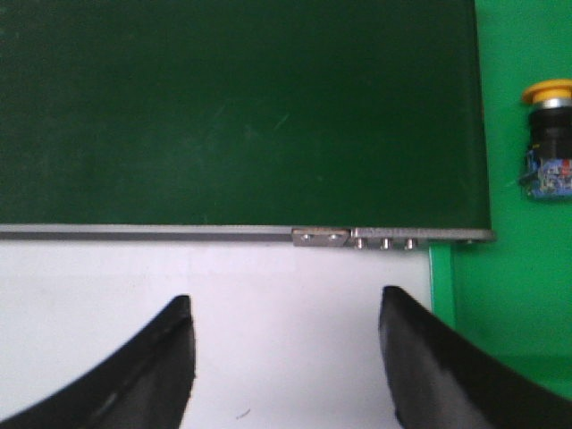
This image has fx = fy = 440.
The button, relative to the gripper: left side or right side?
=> Right.
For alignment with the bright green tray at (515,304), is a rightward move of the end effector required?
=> Yes.
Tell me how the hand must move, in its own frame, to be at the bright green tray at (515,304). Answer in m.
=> Right: 0.140m, then down: 0.082m, then forward: 0.133m.
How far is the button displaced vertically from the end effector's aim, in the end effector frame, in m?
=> Up: 0.009m.
